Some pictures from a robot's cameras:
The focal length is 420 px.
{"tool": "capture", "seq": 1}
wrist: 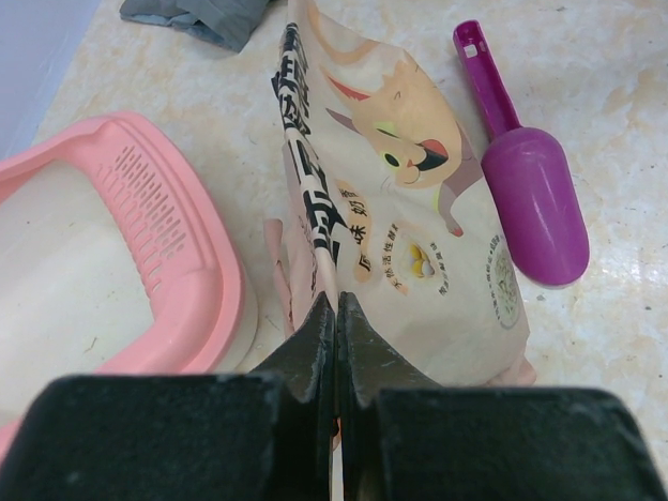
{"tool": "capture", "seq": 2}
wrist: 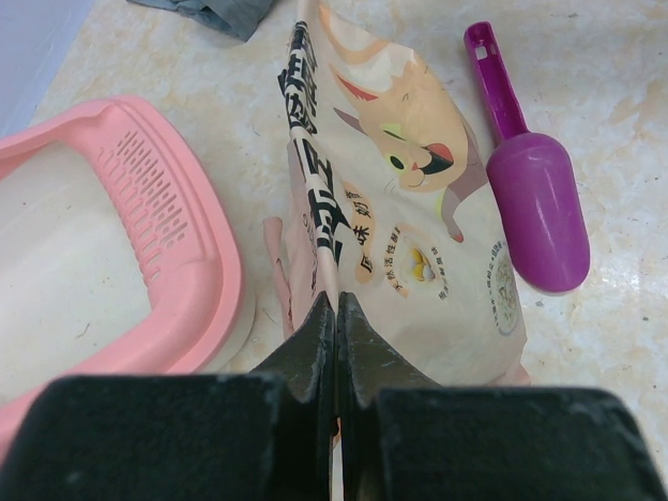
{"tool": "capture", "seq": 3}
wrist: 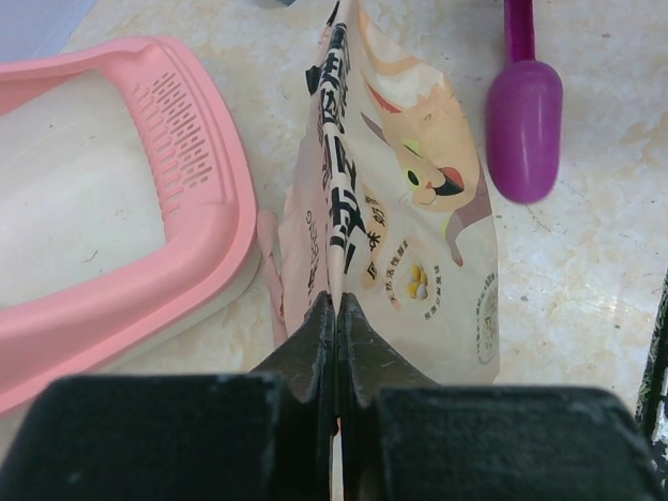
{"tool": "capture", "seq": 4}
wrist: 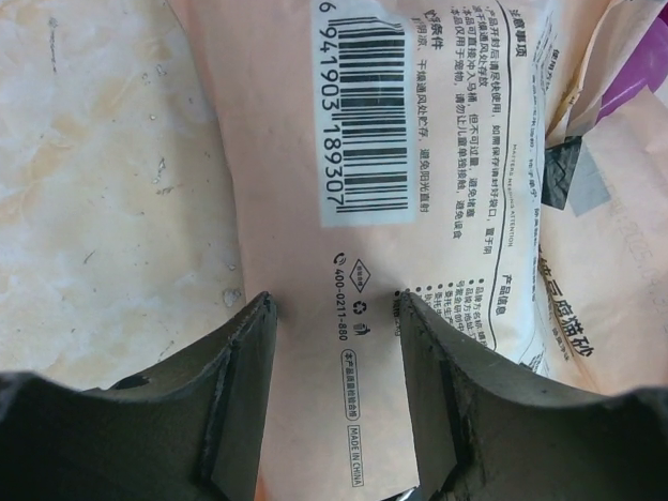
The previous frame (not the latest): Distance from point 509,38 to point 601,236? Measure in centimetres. They're about 18.6 centimeters apart.
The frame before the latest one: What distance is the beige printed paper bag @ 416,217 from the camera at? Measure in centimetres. Roughly 20.3 centimeters.
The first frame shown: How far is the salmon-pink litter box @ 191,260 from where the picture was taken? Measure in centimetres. It's 27.7 centimeters away.
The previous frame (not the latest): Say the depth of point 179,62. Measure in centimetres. Estimated at 35.3 centimeters.
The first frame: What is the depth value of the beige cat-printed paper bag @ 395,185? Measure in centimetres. About 20.4 centimeters.
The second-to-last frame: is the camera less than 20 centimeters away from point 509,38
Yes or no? no
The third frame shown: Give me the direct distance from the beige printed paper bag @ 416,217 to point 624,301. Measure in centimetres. Best guess: 19.9 centimeters.
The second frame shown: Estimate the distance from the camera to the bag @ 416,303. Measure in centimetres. It's 17.2 centimeters away.
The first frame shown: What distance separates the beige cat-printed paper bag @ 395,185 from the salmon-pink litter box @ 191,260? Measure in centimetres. Around 14.9 centimeters.
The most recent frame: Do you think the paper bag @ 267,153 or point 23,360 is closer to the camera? The paper bag @ 267,153, I think.
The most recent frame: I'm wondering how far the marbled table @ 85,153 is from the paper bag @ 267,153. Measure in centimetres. Just about 8.0 centimeters.
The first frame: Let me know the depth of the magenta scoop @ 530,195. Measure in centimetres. 28.2 centimeters, roughly.
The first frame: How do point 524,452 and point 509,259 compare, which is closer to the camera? Point 524,452 is closer to the camera.
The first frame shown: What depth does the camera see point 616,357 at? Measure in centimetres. Close to 26.2 centimeters.
